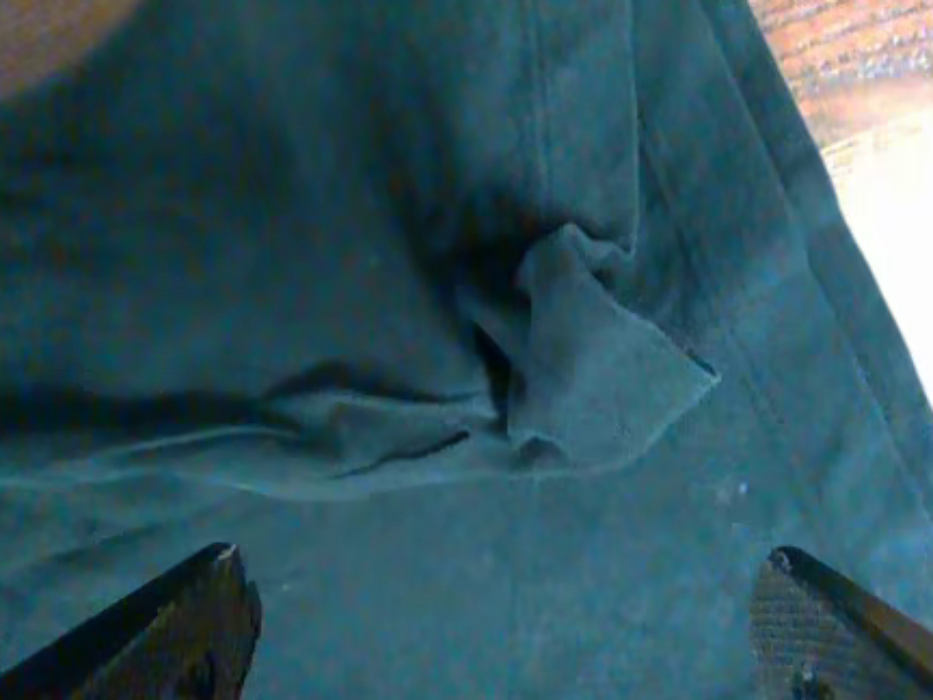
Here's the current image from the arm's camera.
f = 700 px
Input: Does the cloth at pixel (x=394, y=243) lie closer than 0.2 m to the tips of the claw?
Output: yes
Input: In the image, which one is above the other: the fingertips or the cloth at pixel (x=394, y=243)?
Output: the cloth at pixel (x=394, y=243)
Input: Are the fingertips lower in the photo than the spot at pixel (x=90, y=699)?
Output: no
